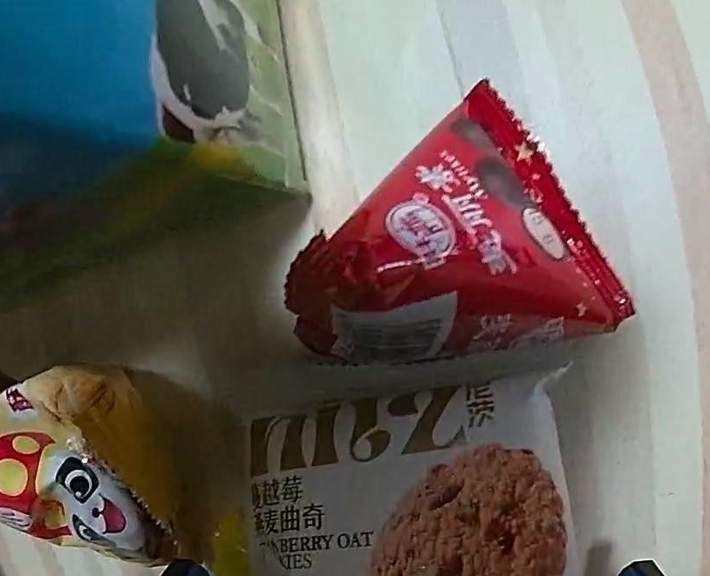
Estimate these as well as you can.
[INFO] range to the point at (82,511): 4.0 in
[INFO] the point at (324,396) distance from viewpoint: 4.4 in
[INFO] estimated depth of the point at (408,51): 4.1 in
[INFO] distance from camera to the point at (83,480): 4.0 in
[INFO] the point at (82,511) to the point at (324,396) dist: 2.4 in
[INFO] the point at (678,152) distance from lens: 3.6 in
